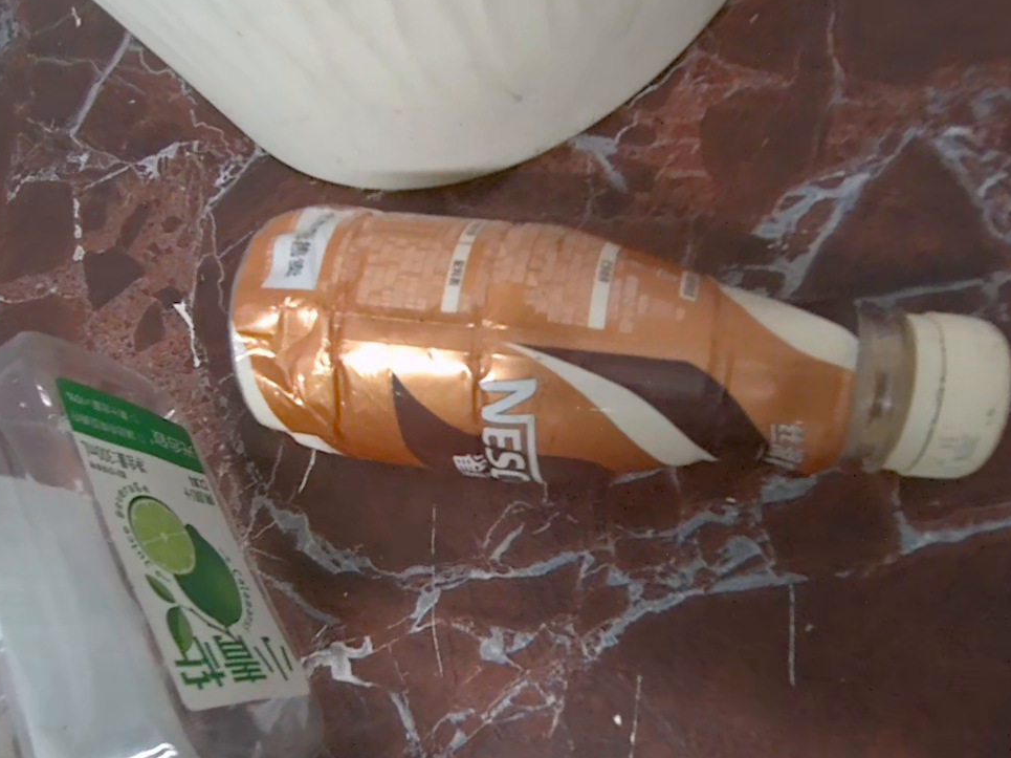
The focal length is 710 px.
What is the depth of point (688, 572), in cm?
17.8
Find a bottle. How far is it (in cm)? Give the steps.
Location: (489, 350)
Edges: (231, 327), (1009, 396)
Size in pixels = √((1009 - 231)² + (396 - 327)²) = 781 px
True size ≈ 16.2 cm
Distance = focal length × true size / size in pixels = 710 × 16.2 / 781 = 14.7 cm
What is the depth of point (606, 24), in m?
0.180
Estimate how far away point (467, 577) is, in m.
0.197
